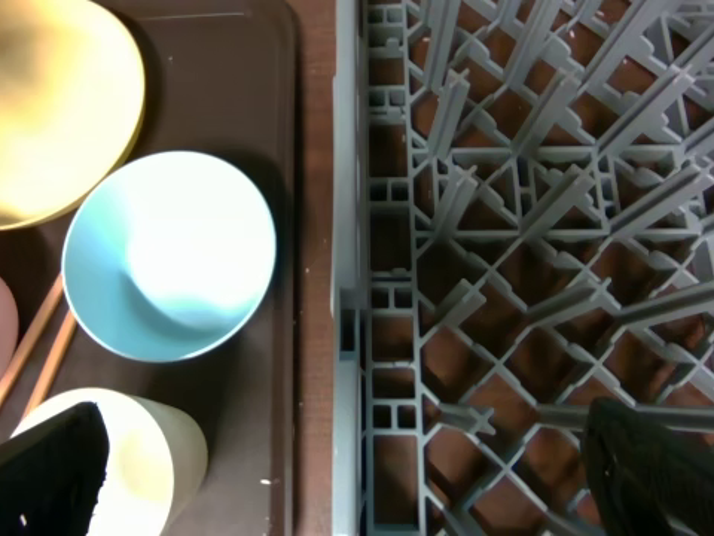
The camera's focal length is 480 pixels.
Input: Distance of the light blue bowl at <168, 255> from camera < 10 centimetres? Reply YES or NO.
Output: NO
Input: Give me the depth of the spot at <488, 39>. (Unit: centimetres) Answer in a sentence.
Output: The estimated depth of the spot at <488, 39> from the camera is 33.7 centimetres.
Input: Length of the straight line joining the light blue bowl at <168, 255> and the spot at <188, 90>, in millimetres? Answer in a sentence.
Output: As the crow flies, the light blue bowl at <168, 255> to the spot at <188, 90> is 123 millimetres.
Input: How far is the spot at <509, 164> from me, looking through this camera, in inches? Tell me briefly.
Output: The depth of the spot at <509, 164> is 12.0 inches.
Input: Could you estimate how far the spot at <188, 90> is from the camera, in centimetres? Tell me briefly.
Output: The spot at <188, 90> is at a depth of 33.6 centimetres.
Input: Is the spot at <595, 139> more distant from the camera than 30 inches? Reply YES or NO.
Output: NO
